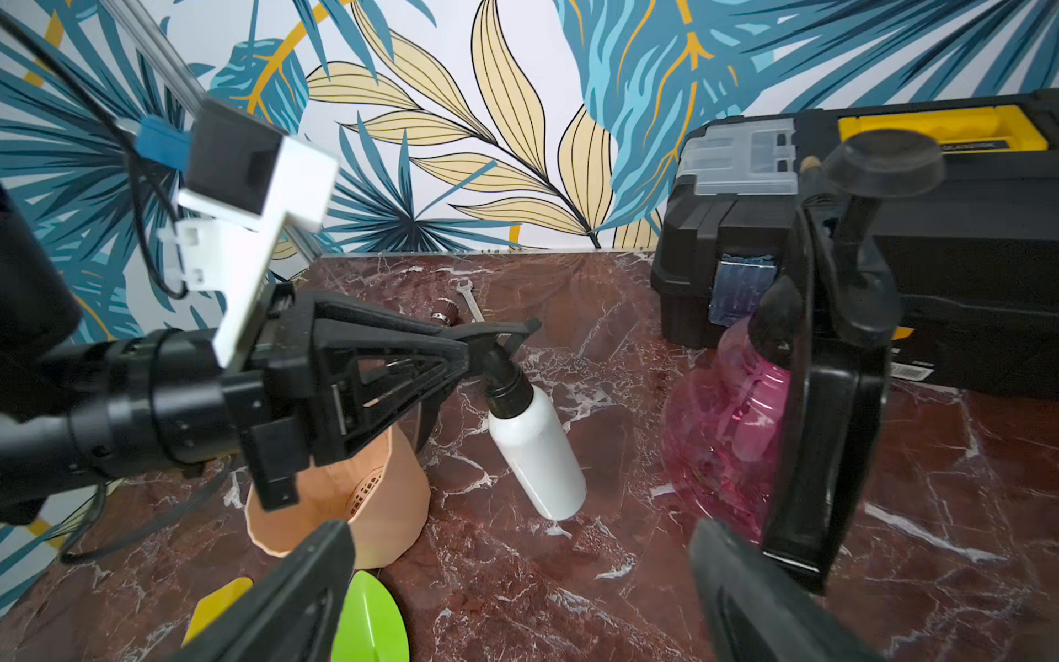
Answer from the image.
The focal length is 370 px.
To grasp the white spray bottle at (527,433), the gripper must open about 4.6 centimetres.
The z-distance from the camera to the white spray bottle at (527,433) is 25.5 centimetres.
